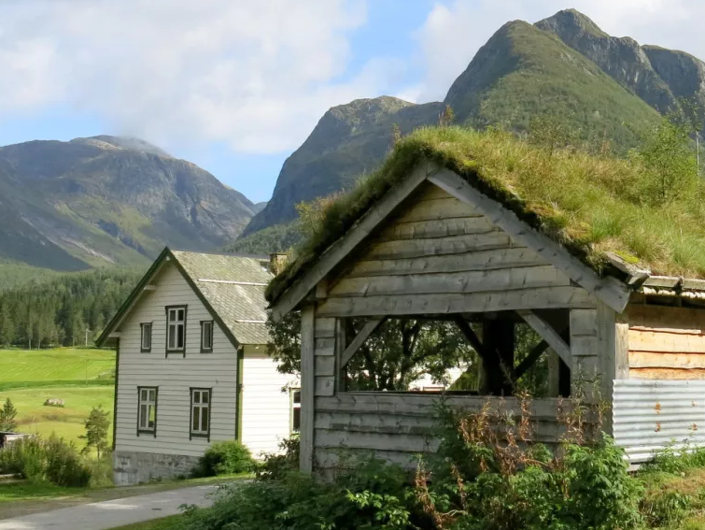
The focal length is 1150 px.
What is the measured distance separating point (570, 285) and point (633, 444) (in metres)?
1.94

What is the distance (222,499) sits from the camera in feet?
48.8

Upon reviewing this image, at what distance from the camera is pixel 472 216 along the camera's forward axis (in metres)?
14.7

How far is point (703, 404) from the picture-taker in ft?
45.7

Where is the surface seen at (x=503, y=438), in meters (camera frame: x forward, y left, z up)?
(13.11, -1.73, -1.97)

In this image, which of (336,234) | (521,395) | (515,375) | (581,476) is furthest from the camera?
(515,375)

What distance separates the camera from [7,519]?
2912cm

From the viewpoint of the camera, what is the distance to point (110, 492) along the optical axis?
1419 inches

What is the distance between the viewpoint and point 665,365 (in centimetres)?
1366

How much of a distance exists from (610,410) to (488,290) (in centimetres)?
240

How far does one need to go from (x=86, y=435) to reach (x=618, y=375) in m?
56.6

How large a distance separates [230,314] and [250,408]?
138 inches

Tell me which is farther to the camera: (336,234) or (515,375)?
(515,375)

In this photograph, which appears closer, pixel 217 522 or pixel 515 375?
pixel 217 522

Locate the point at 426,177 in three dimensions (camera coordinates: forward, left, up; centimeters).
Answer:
(1506, -98, 116)

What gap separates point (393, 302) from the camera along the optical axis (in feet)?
51.4

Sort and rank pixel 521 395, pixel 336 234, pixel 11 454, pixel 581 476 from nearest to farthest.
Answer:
pixel 581 476 → pixel 521 395 → pixel 336 234 → pixel 11 454

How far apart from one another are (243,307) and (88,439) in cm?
2366

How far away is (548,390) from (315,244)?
422cm

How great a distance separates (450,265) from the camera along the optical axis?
15.0 m

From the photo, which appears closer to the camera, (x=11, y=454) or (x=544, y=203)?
(x=544, y=203)

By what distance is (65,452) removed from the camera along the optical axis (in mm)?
40617

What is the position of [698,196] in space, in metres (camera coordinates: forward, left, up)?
(16.49, -5.07, 0.99)
